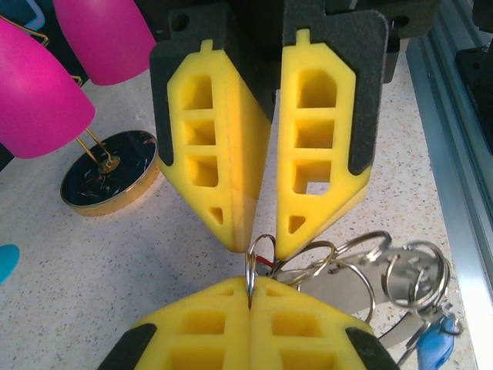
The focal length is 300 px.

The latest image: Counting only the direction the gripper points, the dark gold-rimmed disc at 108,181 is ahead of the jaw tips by 296 millimetres.
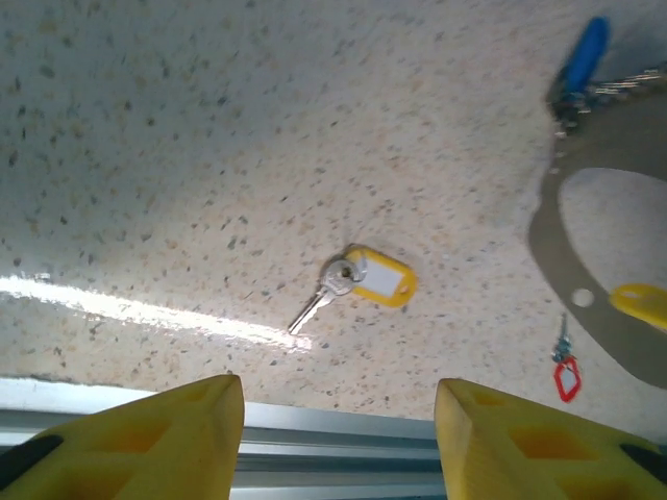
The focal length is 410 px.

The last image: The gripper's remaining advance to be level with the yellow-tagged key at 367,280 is 101 millimetres.
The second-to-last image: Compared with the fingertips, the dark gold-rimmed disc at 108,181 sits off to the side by 197 millimetres left.
